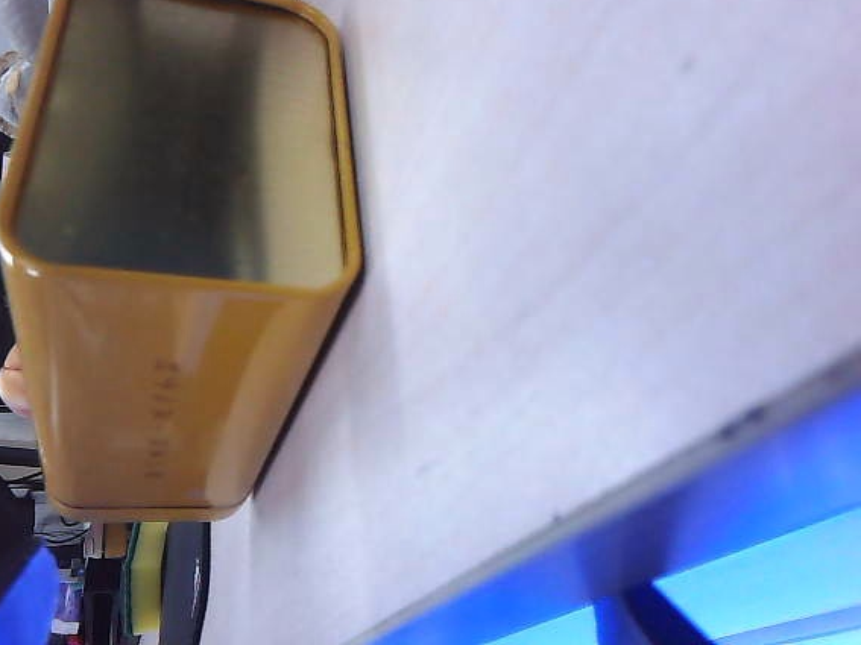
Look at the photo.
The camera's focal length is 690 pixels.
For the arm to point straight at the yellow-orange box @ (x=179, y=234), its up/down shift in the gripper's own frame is 0.027 m up.
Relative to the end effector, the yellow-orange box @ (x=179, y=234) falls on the left.
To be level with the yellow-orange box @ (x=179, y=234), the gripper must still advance 0.041 m.
